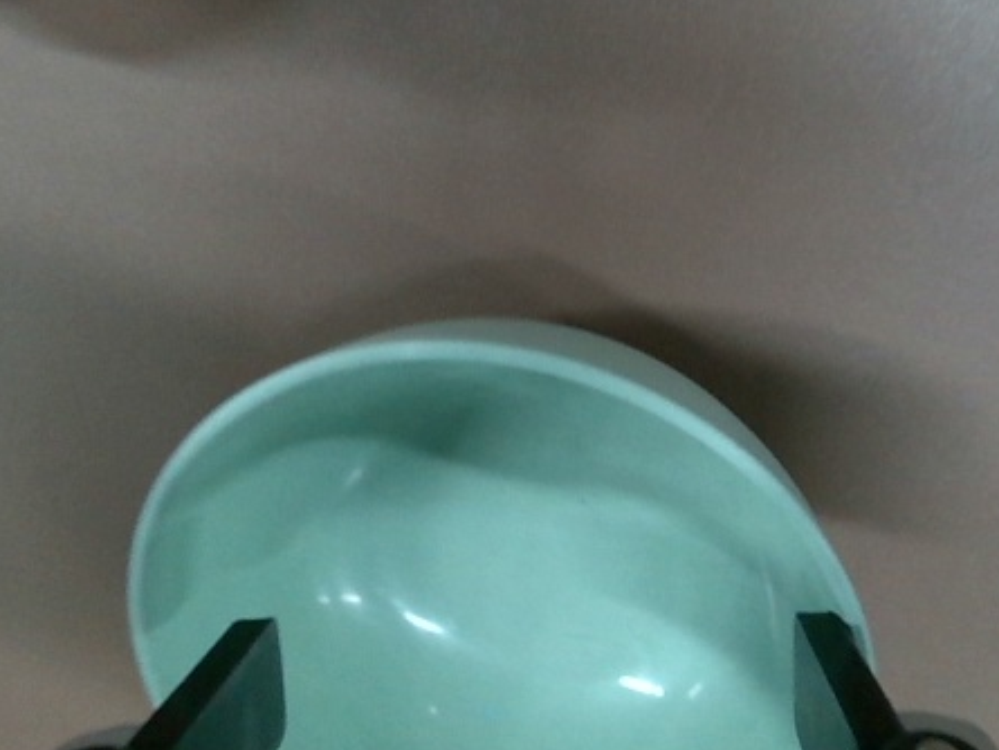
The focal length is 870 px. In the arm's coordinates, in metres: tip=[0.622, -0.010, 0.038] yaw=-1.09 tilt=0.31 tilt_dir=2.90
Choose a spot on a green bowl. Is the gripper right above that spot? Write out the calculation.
Green bowl: at (535, 569)
Spot straight below the gripper: (580, 522)
Error right in the picture ≈ -0.011 m
Error up in the picture ≈ -0.013 m
Picture right, in the arm's axes = (cos(yaw), sin(yaw)) = (cos(-1.09), sin(-1.09)) = (0.462, -0.887)
Picture up, in the arm's axes = (-sin(yaw), cos(yaw)) = (0.887, 0.462)
Move = error right × picture right + error up × picture up = -0.011 × (0.462, -0.887) + (-0.013) × (0.887, 0.462) = (-0.017, 0.004) m
Target = tip + move = (0.622, -0.010) + (-0.017, 0.004) = (0.605, -0.006) m
Length of the move = √((-0.017)² + 0.004²) = 0.017 m
Lined up (within 0.02 m)? 0.017 < 0.02, so yes
